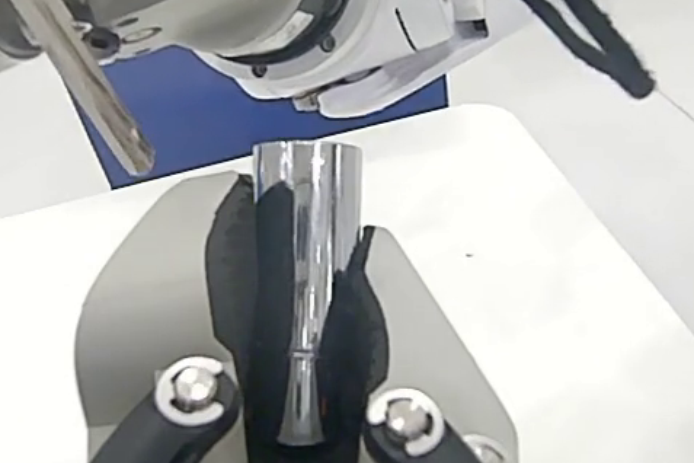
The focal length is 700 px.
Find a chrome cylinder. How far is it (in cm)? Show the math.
Pixel: (320, 173)
Edge pixels: (306, 141), (306, 444)
Size in the image = 444 - 141 = 303 px
Real size ≈ 4.9 cm
Distance = focal length × real size / size in the image = 700 × 4.9 / 303 = 11.3 cm
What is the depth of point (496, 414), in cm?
9.1
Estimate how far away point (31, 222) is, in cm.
70.8
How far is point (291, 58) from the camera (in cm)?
23.4
